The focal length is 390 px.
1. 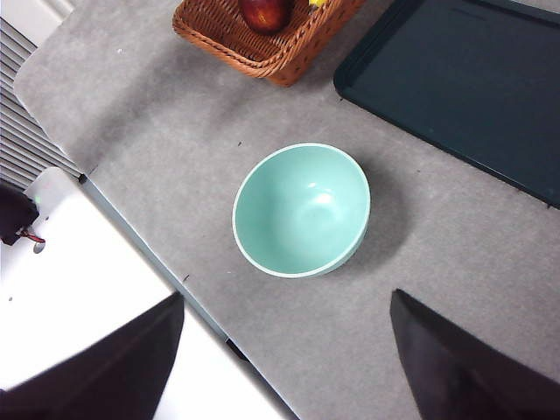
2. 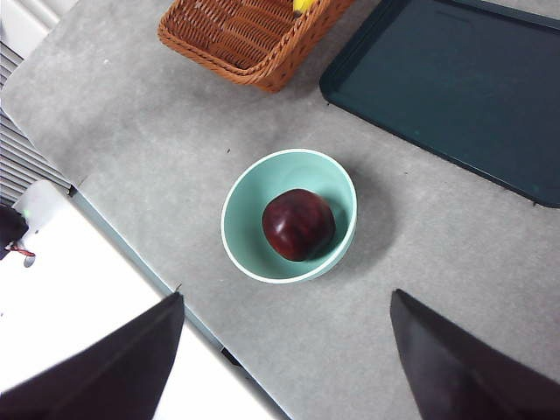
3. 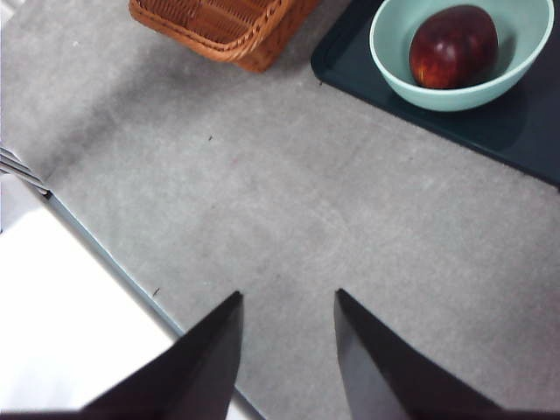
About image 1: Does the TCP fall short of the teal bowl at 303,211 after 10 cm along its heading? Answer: Yes
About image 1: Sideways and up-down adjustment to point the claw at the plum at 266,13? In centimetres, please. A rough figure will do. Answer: left: 2 and up: 12
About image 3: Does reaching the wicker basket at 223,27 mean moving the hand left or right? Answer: left
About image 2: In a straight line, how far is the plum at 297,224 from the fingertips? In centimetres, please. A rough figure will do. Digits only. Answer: 19
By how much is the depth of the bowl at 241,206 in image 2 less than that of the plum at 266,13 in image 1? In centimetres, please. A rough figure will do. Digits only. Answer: 10
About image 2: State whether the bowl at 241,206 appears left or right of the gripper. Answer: left
